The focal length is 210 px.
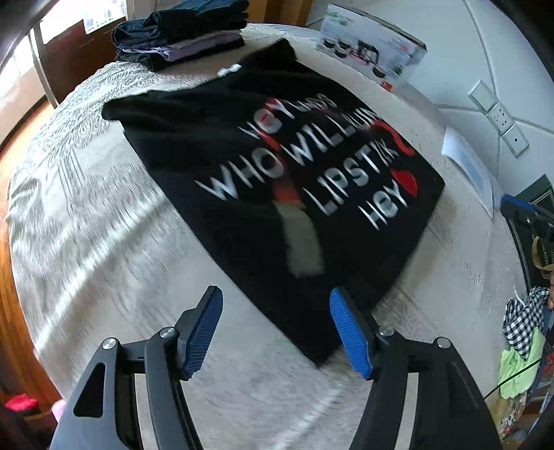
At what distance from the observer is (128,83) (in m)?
0.200

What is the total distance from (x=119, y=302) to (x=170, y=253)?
0.186 feet

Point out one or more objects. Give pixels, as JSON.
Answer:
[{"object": "cream bedspread", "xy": [103, 215]}, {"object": "black T-shirt", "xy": [277, 166]}, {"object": "printed cardboard box", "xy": [370, 52]}]

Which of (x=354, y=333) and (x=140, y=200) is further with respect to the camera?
(x=140, y=200)

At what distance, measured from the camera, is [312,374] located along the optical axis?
12.7cm

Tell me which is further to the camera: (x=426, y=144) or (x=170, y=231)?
(x=426, y=144)

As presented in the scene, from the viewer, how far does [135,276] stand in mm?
130

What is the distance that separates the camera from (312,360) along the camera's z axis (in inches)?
5.17

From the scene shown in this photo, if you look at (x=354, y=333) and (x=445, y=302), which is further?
(x=445, y=302)

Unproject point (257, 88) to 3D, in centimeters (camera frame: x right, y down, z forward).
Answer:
(-2.3, -18.5, 22.2)

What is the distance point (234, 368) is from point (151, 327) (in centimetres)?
6.4

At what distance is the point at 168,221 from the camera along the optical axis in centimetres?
15.0

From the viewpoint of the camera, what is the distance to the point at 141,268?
0.133 metres

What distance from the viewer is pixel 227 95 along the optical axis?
0.666 ft

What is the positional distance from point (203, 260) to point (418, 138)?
0.344 meters

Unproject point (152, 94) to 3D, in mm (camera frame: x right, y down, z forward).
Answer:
(-158, -181, 195)

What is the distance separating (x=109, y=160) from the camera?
15.8 cm

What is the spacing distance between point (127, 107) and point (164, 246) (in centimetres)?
19.9
